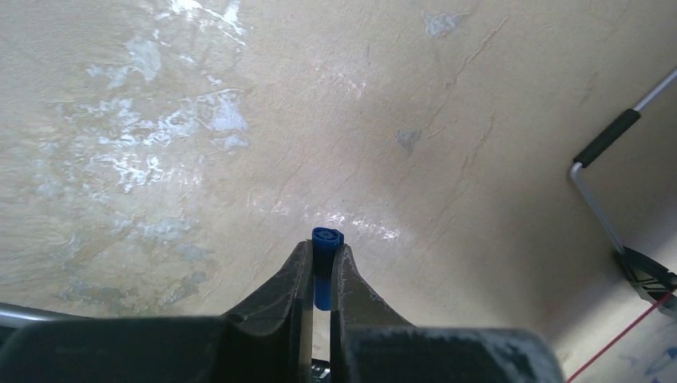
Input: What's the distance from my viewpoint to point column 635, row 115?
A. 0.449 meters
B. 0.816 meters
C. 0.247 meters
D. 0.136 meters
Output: C
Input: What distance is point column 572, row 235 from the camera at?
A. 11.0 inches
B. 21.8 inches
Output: A
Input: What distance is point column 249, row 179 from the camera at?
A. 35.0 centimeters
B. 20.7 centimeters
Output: B
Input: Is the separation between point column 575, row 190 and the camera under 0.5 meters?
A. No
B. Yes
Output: B
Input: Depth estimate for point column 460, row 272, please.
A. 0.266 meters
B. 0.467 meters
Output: A
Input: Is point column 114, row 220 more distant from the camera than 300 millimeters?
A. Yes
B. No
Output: B
